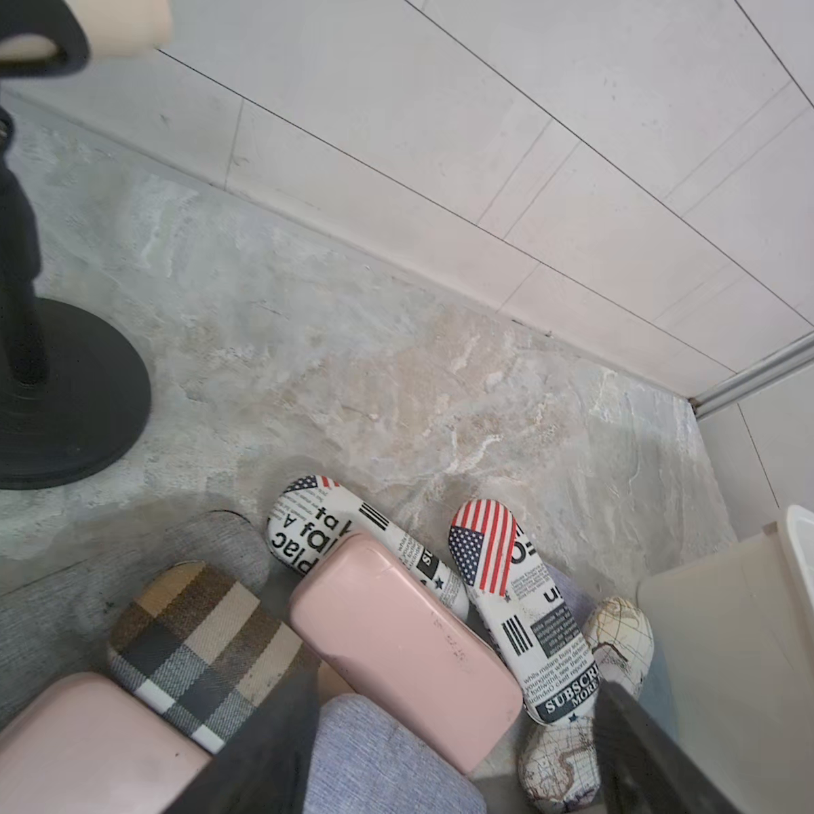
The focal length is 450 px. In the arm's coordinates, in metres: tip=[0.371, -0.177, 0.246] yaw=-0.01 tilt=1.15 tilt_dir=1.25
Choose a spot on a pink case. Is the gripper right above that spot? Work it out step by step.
Pink case: at (405, 648)
Where the gripper would land: (230, 723)
Gap right in the image ≈ 0.083 m
Gap up in the image ≈ 0.038 m
Image right, in the arm's axes = (cos(yaw), sin(yaw)) = (cos(-0.01), sin(-0.01)) = (1.000, -0.010)
Image up, in the arm's axes = (-sin(yaw), cos(yaw)) = (0.010, 1.000)
Move = gap right × image right + gap up × image up = 0.083 × (1.000, -0.010) + 0.038 × (0.010, 1.000) = (0.083, 0.037) m
Goal = tip + move = (0.371, -0.177) + (0.083, 0.037) = (0.454, -0.140) m
Distance to move = √(0.083² + 0.037²) = 0.091 m
Lined up (within 0.02 m)? 0.091 ≥ 0.02, so no
